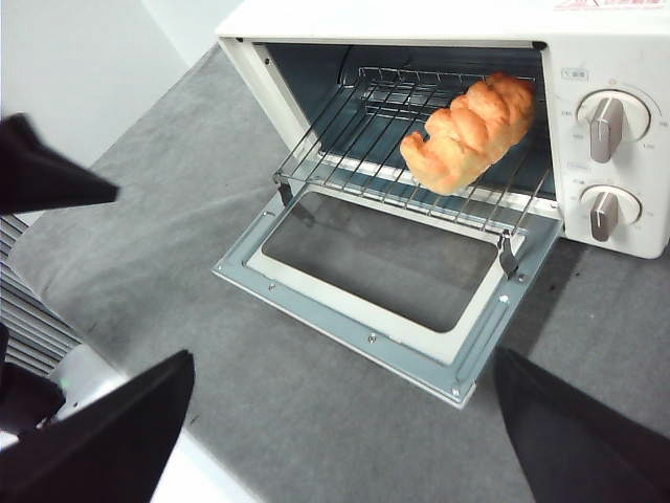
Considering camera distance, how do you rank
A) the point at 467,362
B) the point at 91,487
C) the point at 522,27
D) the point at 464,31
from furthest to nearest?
the point at 467,362
the point at 464,31
the point at 522,27
the point at 91,487

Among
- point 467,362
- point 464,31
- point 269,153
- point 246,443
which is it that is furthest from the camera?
point 269,153

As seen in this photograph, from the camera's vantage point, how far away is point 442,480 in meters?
0.327

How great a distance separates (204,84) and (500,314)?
70.5 cm

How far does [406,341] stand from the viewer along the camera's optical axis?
0.363 m

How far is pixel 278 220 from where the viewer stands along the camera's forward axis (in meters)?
0.512

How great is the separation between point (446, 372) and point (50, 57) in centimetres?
148.3

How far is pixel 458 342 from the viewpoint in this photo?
34.5 cm

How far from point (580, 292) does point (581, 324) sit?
0.089 ft

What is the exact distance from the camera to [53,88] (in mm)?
1367

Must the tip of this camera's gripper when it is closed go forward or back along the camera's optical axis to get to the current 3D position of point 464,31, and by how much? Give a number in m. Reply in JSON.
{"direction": "forward", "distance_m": 0.146}

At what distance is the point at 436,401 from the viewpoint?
36.0cm

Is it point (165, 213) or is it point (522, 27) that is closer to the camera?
point (522, 27)

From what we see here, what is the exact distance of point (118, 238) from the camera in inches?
25.76

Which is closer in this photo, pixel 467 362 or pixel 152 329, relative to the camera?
pixel 467 362

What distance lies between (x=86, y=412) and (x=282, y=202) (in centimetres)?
43.2

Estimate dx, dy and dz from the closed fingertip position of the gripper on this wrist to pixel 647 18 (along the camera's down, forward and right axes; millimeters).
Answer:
(-136, 94, 139)

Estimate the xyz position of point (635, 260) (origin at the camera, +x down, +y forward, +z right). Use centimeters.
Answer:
(0.8, 36.5, 22.5)

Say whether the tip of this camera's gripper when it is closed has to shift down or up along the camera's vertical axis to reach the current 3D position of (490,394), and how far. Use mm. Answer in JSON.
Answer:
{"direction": "down", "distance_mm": 77}

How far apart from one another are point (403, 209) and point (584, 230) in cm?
15.3

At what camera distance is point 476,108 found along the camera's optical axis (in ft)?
1.132

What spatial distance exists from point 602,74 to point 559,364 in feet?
0.660

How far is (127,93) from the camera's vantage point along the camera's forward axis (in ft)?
4.922

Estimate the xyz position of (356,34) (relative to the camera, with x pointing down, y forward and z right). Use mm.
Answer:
(-144, 316, 9)

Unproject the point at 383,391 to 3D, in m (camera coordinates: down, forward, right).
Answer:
(0.114, 0.381, 0.032)

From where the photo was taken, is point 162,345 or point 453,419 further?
point 162,345

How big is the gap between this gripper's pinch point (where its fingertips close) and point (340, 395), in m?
0.284
